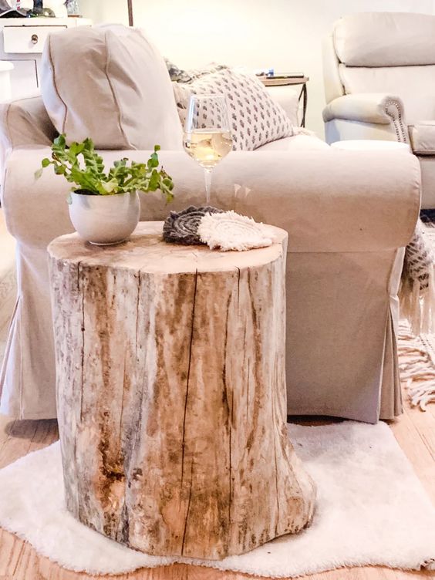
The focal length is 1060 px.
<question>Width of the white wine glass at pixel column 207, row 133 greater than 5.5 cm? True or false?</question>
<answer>True</answer>
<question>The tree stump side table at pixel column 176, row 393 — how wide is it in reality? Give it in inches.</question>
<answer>Approx. 15.2 in</answer>
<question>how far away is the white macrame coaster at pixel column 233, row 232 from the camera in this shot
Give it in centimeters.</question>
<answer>Approx. 183.6 cm</answer>
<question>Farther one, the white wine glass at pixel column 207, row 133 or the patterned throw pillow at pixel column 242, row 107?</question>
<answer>The patterned throw pillow</answer>
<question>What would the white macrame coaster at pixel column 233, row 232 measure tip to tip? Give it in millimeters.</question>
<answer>Approx. 131 mm</answer>
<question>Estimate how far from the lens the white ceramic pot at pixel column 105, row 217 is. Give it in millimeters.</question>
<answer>Approx. 1819 mm</answer>
